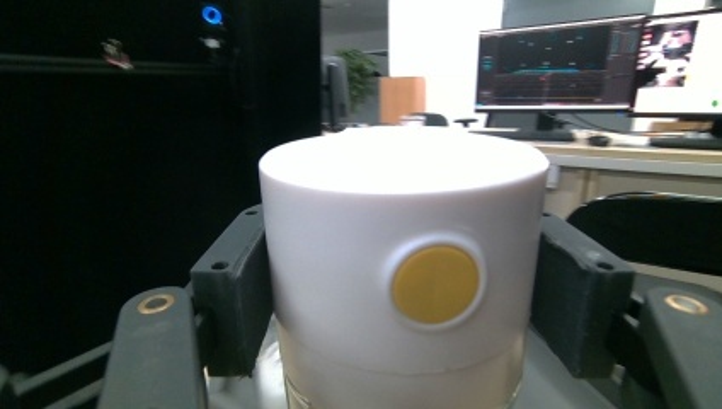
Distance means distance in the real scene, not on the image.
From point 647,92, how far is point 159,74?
70.79 inches

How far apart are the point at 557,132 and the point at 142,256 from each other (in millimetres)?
1725

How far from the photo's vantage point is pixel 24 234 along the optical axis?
1.031 metres

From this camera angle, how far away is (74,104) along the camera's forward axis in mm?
1098

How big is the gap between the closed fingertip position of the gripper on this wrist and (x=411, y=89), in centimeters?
375.8

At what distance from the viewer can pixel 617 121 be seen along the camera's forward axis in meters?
1.534

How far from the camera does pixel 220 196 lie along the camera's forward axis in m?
1.571

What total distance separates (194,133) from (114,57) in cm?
35.8

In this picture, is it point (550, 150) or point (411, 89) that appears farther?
point (411, 89)

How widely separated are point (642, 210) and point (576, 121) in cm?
108.9

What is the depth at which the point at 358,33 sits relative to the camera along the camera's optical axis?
4270 millimetres

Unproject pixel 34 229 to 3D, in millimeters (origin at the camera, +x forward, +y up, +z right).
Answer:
(1050, -71, -928)

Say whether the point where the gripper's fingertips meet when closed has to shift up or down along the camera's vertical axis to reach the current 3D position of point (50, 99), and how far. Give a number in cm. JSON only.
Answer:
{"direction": "up", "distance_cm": 30.5}

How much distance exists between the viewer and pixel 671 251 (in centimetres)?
71.2

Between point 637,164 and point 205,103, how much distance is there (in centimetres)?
157.3

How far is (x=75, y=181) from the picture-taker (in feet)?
3.684

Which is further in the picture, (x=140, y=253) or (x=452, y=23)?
(x=452, y=23)

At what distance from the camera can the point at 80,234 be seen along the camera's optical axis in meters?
1.151

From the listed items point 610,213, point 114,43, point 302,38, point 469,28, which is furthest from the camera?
point 469,28

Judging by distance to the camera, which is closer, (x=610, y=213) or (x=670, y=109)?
(x=610, y=213)

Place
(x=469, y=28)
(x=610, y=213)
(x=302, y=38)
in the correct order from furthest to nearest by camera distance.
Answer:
(x=469, y=28)
(x=302, y=38)
(x=610, y=213)

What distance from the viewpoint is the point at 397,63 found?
3969 mm

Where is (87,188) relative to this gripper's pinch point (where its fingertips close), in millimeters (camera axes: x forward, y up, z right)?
(1039, 57, -862)

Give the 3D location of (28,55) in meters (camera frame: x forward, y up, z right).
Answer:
(1.012, 0.409, -0.911)

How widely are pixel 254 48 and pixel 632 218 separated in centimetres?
136.7

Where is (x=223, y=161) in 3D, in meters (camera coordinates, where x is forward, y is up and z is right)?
(1.562, 0.183, -0.575)

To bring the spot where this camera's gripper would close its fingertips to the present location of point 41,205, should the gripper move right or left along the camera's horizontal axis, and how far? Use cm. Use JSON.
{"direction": "left", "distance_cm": 92.3}
